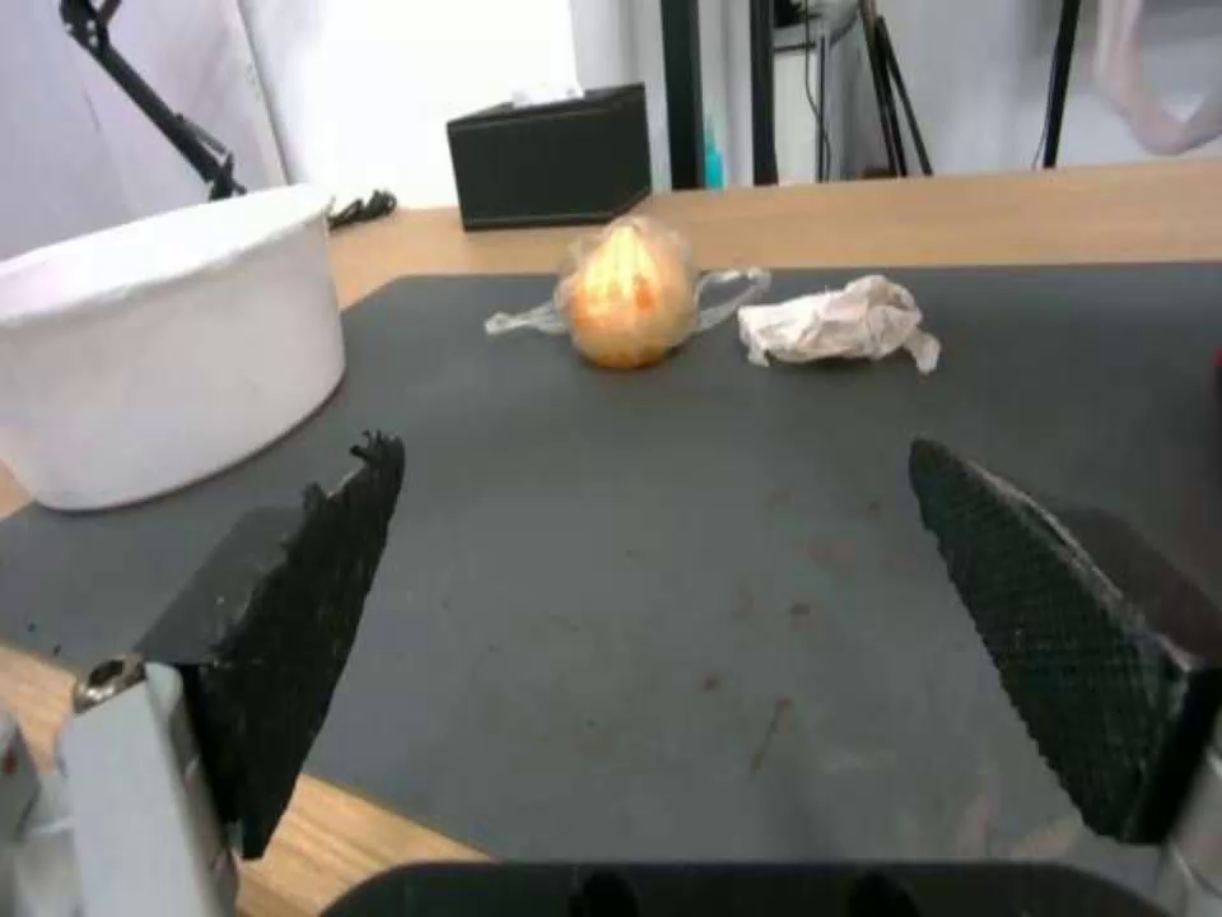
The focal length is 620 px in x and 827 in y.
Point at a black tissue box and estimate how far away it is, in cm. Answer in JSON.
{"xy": [558, 163], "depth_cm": 67.0}
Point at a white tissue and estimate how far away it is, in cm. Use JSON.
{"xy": [867, 320], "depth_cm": 32.9}
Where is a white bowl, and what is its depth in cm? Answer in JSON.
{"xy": [172, 341], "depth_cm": 31.3}
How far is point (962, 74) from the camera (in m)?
2.497
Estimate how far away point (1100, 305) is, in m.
0.351
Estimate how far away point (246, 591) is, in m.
0.080
